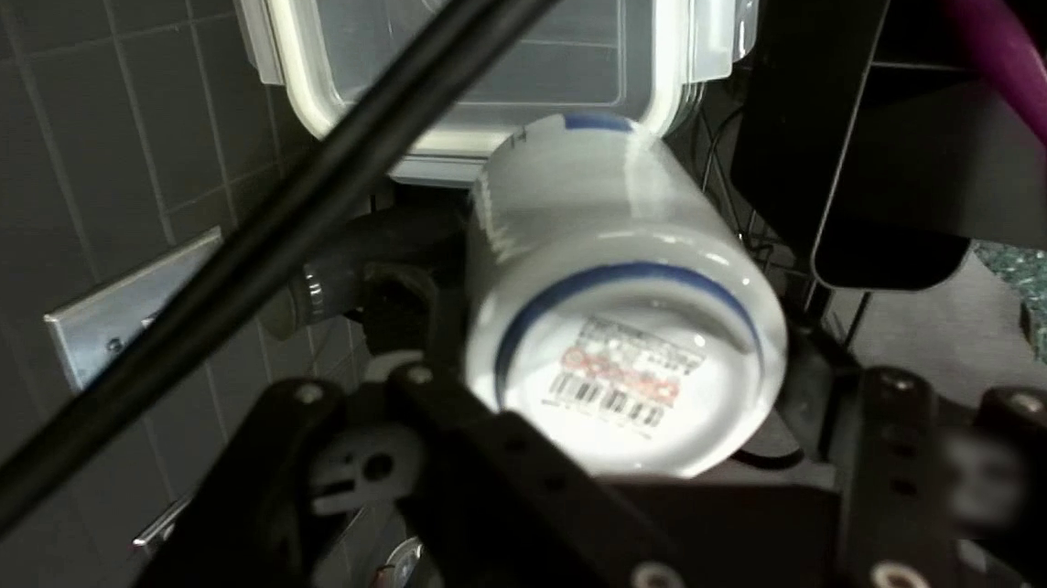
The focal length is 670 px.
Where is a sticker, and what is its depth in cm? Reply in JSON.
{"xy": [624, 367], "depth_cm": 14.2}
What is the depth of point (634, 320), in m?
0.137
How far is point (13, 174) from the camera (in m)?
0.309
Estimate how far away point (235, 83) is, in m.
0.413
